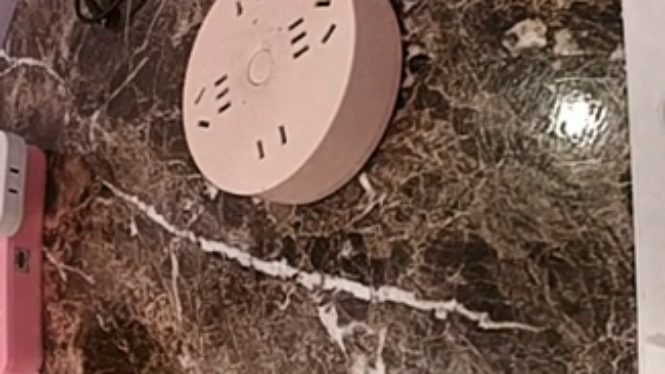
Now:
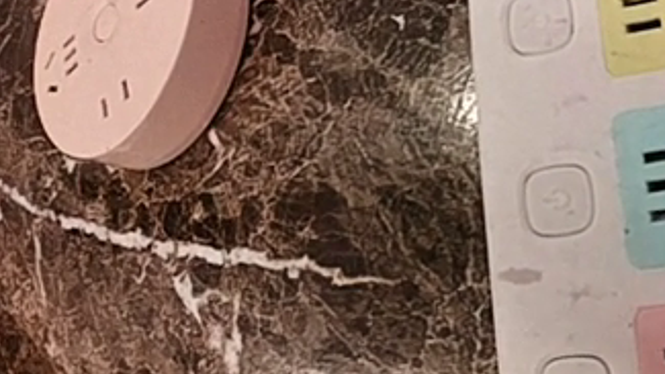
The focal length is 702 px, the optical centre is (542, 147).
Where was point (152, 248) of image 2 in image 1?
[297, 278]
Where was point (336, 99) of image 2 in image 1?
[489, 157]
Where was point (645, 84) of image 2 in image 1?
out of view
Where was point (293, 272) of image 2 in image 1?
[441, 313]
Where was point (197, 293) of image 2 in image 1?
[342, 323]
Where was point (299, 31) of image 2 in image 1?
[453, 89]
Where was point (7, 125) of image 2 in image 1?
[144, 145]
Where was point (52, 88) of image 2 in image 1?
[202, 123]
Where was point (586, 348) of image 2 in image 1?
out of view
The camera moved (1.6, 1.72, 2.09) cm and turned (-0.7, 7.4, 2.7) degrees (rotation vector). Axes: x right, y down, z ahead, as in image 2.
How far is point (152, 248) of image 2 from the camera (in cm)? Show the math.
Same point in image 1: (297, 278)
Lens distortion: too large to triangulate
Depth ≈ 23.1 cm
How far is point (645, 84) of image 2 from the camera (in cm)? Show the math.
Same point in image 1: out of view, so can't triangulate
Depth ≈ 15.0 cm
